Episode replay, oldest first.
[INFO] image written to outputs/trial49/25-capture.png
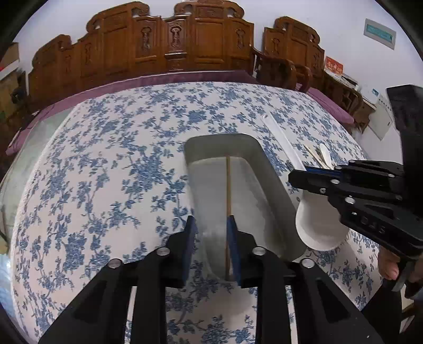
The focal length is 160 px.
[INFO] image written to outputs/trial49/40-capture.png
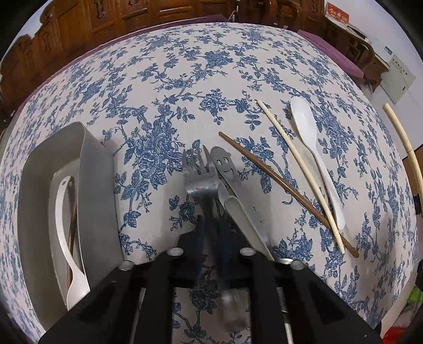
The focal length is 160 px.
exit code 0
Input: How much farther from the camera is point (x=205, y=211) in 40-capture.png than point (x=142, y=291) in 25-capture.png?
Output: 8 centimeters.
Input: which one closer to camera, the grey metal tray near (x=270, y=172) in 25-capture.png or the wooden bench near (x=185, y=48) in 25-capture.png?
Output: The grey metal tray.
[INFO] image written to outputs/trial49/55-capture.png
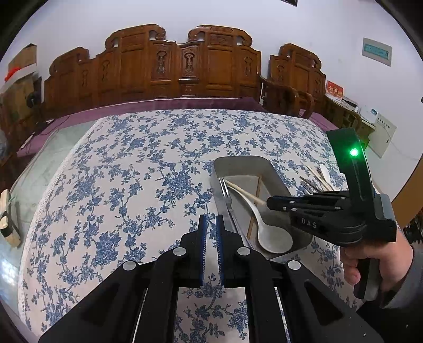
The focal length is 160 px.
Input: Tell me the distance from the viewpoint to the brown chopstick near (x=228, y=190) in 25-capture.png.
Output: Approximately 26 centimeters.
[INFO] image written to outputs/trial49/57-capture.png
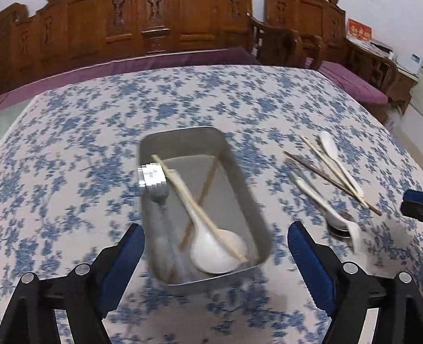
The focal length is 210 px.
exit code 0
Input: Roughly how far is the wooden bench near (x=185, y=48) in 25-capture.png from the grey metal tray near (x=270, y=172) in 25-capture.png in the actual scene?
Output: Approximately 118 centimeters.
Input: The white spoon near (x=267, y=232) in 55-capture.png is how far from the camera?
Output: Approximately 26 centimeters.
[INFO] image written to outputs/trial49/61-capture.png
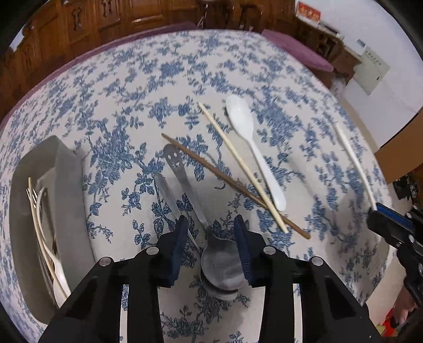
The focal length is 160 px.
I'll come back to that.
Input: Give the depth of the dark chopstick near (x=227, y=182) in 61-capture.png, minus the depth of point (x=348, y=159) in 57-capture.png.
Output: -19 centimeters.
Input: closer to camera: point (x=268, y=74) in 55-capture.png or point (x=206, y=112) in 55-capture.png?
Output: Point (x=206, y=112) in 55-capture.png.
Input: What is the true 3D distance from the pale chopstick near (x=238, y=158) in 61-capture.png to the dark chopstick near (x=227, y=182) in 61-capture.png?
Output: Approximately 3 centimeters.
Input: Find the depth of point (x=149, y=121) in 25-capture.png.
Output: Approximately 36 centimeters.
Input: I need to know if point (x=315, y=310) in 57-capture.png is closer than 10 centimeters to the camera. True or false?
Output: False.
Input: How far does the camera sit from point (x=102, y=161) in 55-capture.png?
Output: Approximately 37 centimeters.
